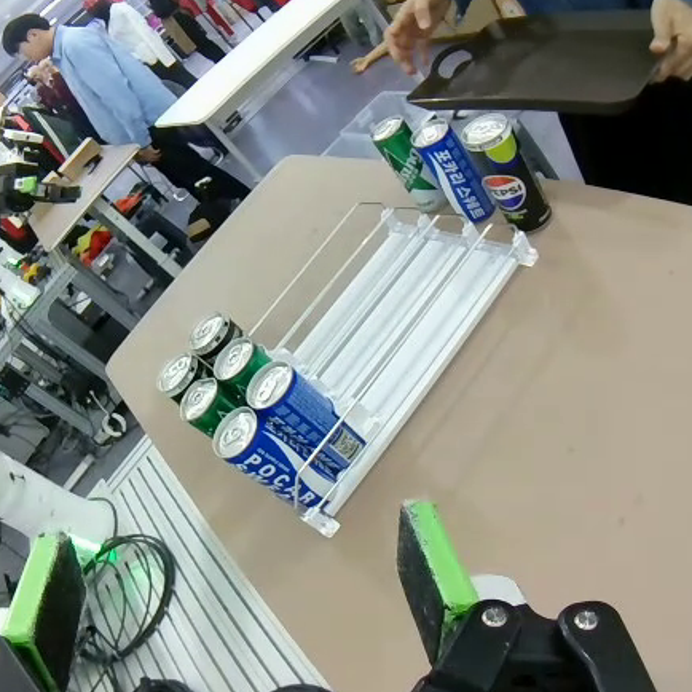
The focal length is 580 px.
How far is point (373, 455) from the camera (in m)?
0.58
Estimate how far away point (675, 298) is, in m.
0.45
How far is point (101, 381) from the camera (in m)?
2.89
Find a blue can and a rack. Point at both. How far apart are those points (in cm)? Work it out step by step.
Blue can: at (298, 413), depth ≈ 51.9 cm
Rack: at (383, 314), depth ≈ 69.0 cm
Offset across the image ≈ 15.1 cm
Depth offset = 69.0 - 51.9 = 17.1 cm
Straight-line distance = √(offset across the image² + depth offset²) = √(15.1² + 17.1²) = 22.8 cm
